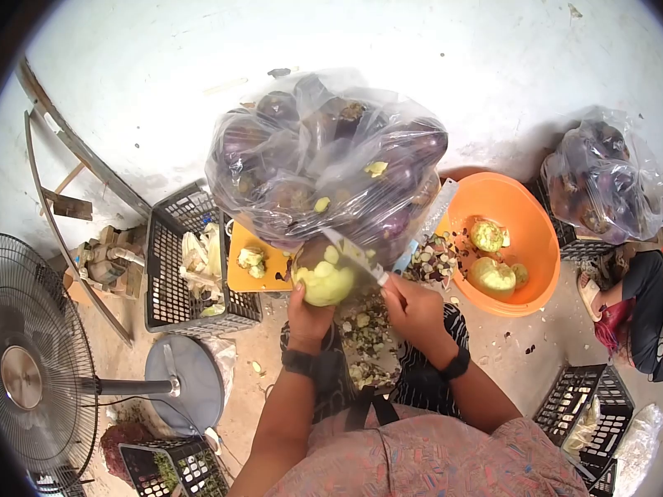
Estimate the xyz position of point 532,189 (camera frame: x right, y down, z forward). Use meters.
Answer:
(0.895, -0.286, 0.861)

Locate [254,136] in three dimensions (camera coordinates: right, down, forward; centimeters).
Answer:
(-14.2, -20.4, 41.8)

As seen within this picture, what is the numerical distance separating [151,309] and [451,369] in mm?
818

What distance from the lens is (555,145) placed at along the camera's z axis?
0.645m

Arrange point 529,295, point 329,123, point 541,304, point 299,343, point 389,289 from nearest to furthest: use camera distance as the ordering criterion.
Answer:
point 389,289 → point 299,343 → point 329,123 → point 541,304 → point 529,295

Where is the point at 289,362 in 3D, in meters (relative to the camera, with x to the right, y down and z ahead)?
(-0.069, 0.177, 0.370)

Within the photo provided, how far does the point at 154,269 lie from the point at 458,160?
1.159 m

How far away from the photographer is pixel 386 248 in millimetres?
525

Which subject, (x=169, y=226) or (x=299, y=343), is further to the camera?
(x=169, y=226)

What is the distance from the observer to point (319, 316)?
0.419m

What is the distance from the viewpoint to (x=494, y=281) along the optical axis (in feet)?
2.215

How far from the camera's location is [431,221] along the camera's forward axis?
60.7 centimetres

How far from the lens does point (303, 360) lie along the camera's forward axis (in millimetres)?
377

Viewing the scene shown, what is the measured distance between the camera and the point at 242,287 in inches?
24.40

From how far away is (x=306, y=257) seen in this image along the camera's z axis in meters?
0.389

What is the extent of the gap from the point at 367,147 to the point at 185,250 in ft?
2.860

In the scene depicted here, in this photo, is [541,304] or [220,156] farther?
[541,304]

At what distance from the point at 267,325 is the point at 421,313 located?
2.229 ft

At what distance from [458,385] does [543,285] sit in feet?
2.361

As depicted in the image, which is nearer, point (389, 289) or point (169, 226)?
point (389, 289)

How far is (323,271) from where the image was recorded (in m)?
0.370

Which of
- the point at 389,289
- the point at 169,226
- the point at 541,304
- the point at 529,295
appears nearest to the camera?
the point at 389,289

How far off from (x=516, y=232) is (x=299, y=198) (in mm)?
888
